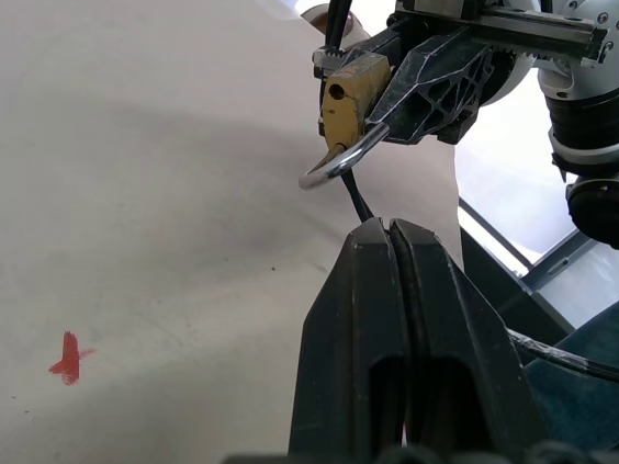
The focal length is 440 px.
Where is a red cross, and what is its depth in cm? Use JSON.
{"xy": [67, 354], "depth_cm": 12.8}
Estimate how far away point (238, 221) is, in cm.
21.8
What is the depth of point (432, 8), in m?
0.159
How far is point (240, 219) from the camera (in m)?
0.219
